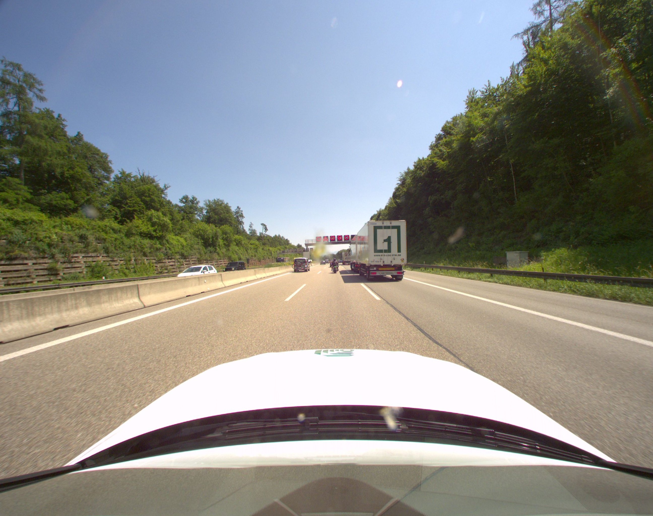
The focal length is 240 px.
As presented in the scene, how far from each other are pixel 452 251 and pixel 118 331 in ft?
101

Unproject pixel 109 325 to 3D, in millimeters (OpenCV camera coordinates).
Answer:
(-5300, 1639, 5849)

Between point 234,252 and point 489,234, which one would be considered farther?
point 234,252

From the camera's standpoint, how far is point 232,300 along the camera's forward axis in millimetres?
9135

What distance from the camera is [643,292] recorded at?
7.58 metres

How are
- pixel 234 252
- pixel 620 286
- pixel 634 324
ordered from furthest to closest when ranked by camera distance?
pixel 234 252 > pixel 620 286 > pixel 634 324

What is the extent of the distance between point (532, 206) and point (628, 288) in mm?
18653

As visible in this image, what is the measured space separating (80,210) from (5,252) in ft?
103

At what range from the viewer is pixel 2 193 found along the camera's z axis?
3511cm

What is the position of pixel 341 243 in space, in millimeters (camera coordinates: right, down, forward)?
(2931, -3693, 67132)

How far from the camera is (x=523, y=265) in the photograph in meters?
16.5

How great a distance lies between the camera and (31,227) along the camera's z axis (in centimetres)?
2475

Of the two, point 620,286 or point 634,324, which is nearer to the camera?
point 634,324

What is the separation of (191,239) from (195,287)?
48748 millimetres

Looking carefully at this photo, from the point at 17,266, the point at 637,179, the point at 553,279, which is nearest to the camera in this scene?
the point at 553,279

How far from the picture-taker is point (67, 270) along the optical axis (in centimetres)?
2689

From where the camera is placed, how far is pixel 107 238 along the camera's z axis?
32687 mm

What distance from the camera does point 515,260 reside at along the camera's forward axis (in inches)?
671

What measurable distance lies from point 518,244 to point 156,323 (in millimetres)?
24672

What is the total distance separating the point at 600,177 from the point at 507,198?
53.4ft

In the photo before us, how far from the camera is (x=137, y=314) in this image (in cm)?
704

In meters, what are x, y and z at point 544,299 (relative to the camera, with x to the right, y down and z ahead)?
(7.22, 1.45, 8.27)

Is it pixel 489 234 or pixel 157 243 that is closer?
pixel 489 234
